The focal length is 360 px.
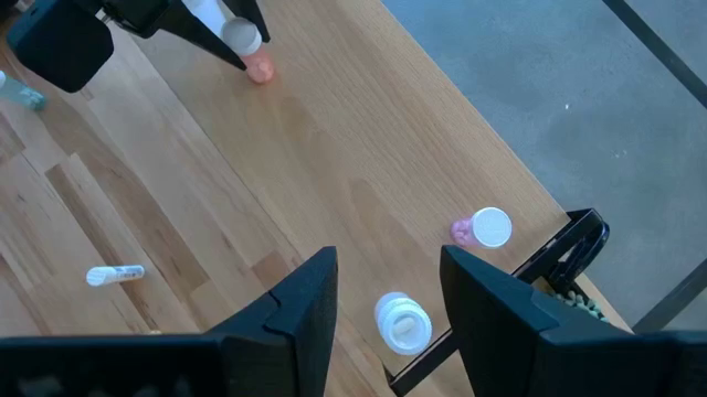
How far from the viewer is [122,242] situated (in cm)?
42.6

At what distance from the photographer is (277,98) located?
1.010 feet

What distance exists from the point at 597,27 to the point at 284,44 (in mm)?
1643

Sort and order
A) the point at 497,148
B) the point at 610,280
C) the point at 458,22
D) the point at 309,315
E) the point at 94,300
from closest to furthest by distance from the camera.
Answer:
the point at 309,315
the point at 497,148
the point at 94,300
the point at 610,280
the point at 458,22

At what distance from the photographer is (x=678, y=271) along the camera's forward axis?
1.316 m

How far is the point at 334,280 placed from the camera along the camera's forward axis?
0.092 m

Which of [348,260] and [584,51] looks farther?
[584,51]

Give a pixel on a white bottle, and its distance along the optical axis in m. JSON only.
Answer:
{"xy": [400, 321], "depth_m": 0.226}

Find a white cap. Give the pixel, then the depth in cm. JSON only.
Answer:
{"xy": [486, 227], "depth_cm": 23.6}

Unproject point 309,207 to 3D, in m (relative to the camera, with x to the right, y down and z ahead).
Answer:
(-0.043, 0.007, 0.294)

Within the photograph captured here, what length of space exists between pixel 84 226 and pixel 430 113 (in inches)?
16.69

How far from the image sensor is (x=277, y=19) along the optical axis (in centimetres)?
32.0

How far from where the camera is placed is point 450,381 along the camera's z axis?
1.384 ft

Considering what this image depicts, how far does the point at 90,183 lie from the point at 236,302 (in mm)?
234

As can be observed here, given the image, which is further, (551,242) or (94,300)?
(94,300)

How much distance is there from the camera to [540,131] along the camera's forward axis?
137.3 centimetres

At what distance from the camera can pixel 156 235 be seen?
429 mm

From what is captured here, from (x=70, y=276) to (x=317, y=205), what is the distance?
34.1cm

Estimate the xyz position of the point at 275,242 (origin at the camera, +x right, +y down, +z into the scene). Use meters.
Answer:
(-0.105, 0.052, 0.435)
